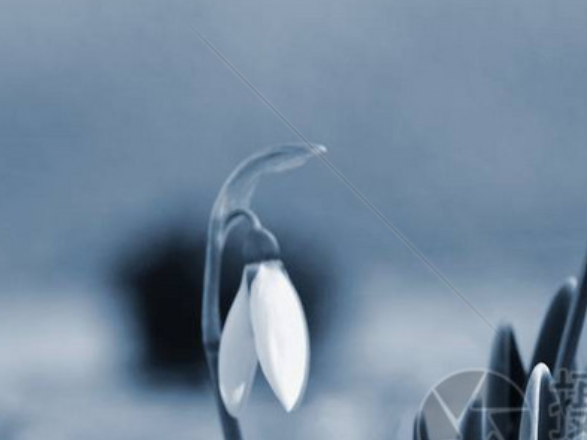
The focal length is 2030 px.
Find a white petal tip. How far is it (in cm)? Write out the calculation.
Pixel: (280, 333)
Edge pixels: (268, 263), (293, 409)
Apparent span = sqrt((293 - 268)**2 + (409 - 263)**2) = 148 px
Physical span ~ 1.8 cm
Distance from the camera = focal length * physical span / apparent span = 2030 * 1.8 / 148 = 24.7 cm
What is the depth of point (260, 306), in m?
0.247
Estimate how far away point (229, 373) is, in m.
0.255
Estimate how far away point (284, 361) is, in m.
0.247
